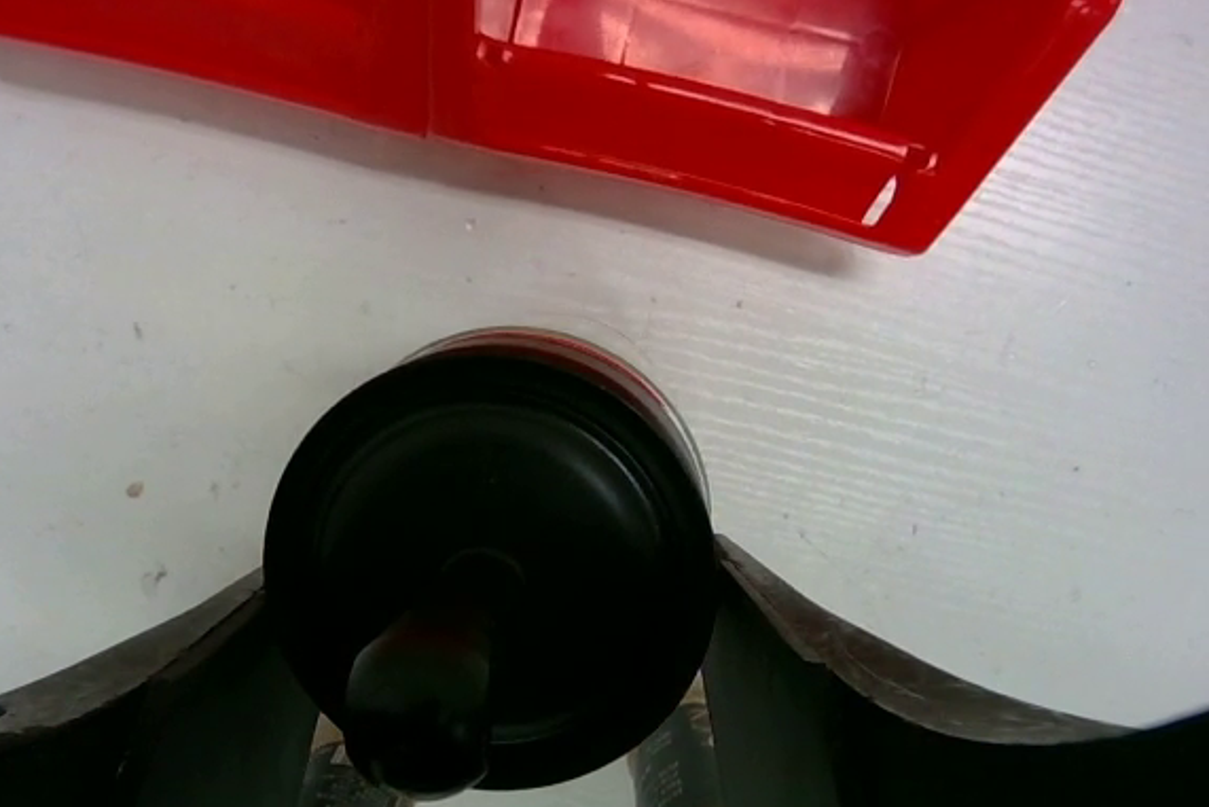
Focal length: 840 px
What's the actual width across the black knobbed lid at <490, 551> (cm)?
6.0 centimetres
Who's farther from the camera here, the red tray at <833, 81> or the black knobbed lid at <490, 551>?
the red tray
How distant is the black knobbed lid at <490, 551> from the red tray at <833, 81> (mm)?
170 millimetres
